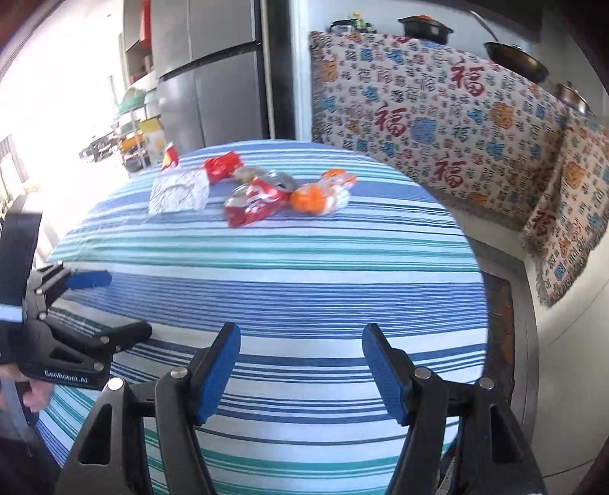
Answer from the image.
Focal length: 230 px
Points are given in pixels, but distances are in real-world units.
Euclidean distance pixel 188,371 to pixel 433,127:
84.9 cm.
pixel 188,371 depth (from camera):
7.4 cm.
pixel 175,271-to-pixel 348,77 depth gap:
38.9 cm.
camera-to-pixel 433,127 distance:
58.6 cm.
true distance pixel 250,307 to pixel 348,77:
81.4 cm.
